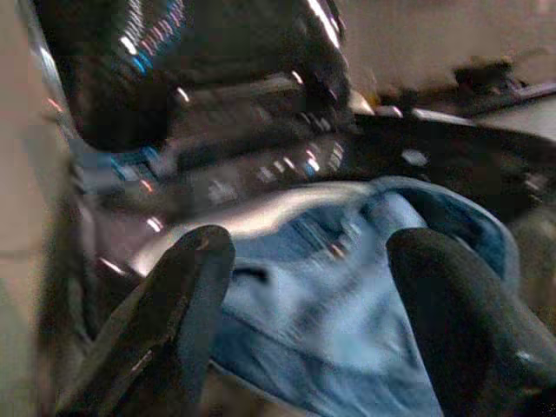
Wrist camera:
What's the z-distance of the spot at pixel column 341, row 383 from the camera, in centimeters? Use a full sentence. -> The spot at pixel column 341, row 383 has a depth from the camera of 20.0 cm.
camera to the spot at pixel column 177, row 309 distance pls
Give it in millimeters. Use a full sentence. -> The camera is separated from the spot at pixel column 177, row 309 by 65 mm.
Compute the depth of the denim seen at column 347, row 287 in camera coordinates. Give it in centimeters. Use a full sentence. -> From the lens, the denim seen at column 347, row 287 is about 23.8 cm away.
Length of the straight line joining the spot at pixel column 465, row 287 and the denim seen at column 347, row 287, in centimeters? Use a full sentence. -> The distance from the spot at pixel column 465, row 287 to the denim seen at column 347, row 287 is 17.4 cm.
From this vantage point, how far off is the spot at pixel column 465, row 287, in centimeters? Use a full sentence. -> Relative to the camera, the spot at pixel column 465, row 287 sits at a depth of 6.9 cm.
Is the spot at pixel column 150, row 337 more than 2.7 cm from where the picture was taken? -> yep
